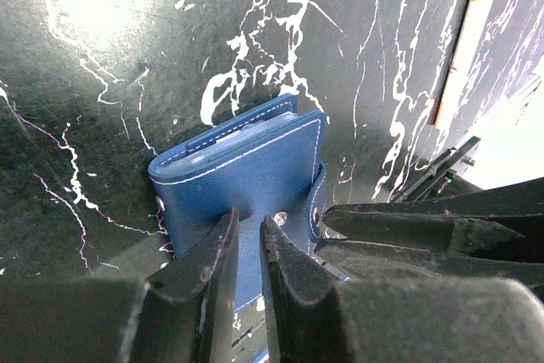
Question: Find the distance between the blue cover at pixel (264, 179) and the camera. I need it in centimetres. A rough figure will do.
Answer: 15 cm from the camera.

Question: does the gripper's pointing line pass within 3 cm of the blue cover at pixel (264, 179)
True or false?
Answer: true

